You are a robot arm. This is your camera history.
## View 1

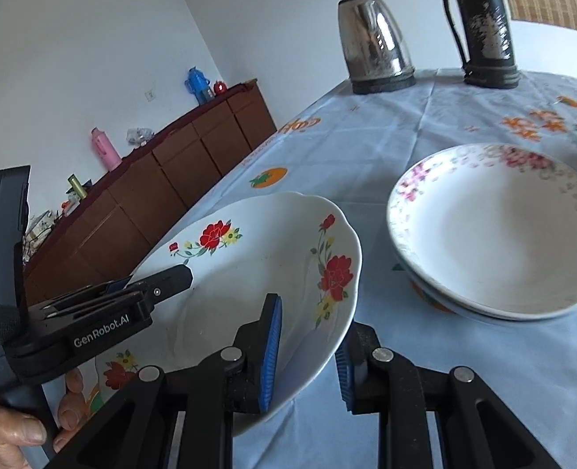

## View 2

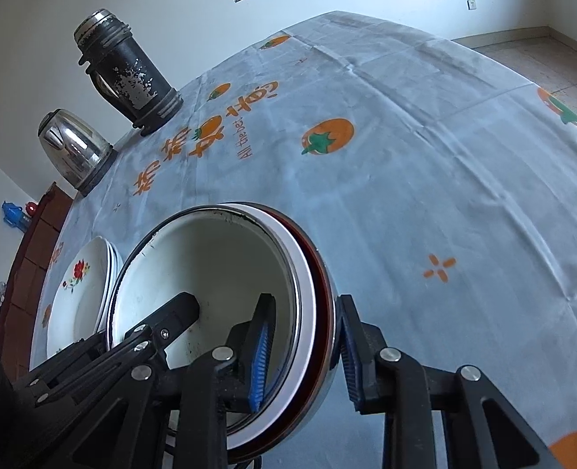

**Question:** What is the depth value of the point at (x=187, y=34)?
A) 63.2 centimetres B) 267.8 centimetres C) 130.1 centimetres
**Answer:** C) 130.1 centimetres

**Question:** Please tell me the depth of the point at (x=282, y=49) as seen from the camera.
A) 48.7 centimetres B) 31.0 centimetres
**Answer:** A) 48.7 centimetres

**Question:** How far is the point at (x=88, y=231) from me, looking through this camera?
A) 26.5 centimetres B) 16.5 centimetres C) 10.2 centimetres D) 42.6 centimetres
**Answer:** D) 42.6 centimetres

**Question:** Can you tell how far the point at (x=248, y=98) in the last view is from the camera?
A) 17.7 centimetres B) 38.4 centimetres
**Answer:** B) 38.4 centimetres

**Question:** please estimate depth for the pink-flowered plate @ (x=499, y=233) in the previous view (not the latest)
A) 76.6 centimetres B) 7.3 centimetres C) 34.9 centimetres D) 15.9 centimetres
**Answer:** D) 15.9 centimetres

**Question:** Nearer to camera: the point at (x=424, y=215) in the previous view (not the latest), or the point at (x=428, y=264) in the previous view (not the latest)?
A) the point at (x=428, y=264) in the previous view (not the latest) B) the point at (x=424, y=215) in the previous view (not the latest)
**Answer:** A) the point at (x=428, y=264) in the previous view (not the latest)

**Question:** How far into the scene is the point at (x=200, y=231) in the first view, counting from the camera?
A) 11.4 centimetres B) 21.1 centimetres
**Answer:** B) 21.1 centimetres

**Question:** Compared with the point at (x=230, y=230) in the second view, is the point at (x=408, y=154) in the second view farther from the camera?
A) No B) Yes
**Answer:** B) Yes

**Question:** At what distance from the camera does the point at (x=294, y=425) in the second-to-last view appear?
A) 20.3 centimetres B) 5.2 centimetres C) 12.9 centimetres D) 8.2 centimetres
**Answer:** C) 12.9 centimetres

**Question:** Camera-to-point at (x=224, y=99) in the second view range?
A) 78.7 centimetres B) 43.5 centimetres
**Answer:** B) 43.5 centimetres

